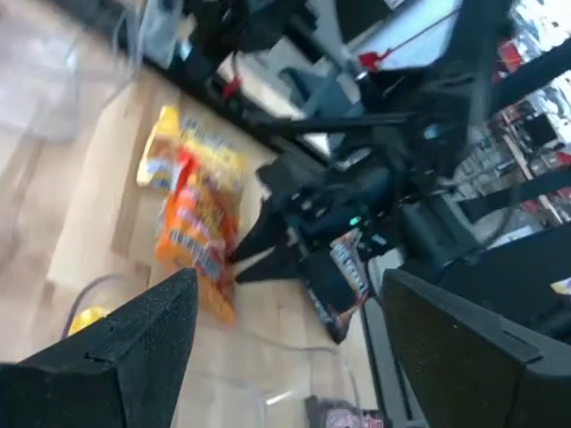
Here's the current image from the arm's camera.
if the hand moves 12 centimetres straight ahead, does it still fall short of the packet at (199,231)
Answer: Yes
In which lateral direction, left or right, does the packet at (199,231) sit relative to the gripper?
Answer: left
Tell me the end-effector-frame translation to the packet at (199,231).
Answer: Left 6.7 centimetres, down 8.5 centimetres, forward 25.3 centimetres
